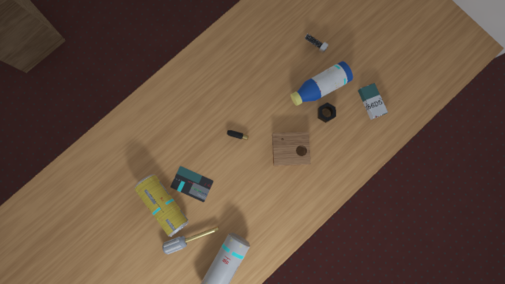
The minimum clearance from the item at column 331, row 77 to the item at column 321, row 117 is 1.6 centimeters.
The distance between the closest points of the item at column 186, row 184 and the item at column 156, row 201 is 1.5 centimeters.
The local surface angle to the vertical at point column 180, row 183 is 90°.
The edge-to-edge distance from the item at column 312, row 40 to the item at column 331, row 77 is 4.3 centimeters.
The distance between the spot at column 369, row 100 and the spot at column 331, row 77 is 10.9 centimeters.
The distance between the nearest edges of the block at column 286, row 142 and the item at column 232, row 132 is 5.4 centimeters.
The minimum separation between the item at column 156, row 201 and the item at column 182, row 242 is 0.9 centimeters.
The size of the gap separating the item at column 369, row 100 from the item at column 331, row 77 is 2.7 centimeters.
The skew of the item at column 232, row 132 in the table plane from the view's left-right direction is 16°.
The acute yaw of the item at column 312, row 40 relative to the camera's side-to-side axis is 35°.
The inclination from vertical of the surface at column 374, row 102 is 90°.
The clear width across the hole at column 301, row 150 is 2.5 centimeters.
